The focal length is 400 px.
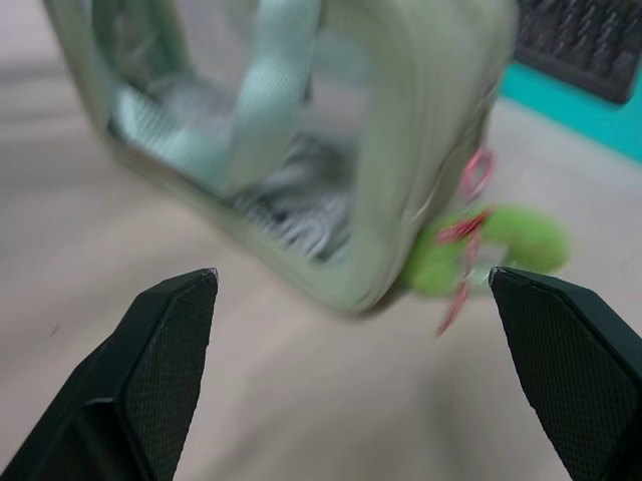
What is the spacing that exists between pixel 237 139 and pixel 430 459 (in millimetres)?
154

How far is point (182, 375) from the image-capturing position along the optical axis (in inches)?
3.00

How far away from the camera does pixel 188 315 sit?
0.081m

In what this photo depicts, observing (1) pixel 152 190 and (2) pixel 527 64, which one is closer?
(1) pixel 152 190

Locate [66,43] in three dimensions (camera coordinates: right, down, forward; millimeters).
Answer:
(-137, -109, 220)

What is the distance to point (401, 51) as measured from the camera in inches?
4.84

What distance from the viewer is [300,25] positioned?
0.448ft

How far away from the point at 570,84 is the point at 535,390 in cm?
35.8

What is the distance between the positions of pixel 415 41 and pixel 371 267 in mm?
96

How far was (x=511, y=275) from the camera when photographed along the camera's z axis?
9.3 centimetres

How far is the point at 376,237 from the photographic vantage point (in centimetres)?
17.3

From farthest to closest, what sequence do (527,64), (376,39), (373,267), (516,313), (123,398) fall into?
(527,64) > (373,267) > (376,39) > (516,313) > (123,398)

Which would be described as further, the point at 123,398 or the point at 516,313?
the point at 516,313

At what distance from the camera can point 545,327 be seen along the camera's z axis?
78mm

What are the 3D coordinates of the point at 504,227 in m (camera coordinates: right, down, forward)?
(0.095, -0.005, 0.196)

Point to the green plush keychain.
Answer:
(486,252)

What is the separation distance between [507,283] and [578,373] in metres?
0.028

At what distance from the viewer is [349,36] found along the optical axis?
13.0 cm
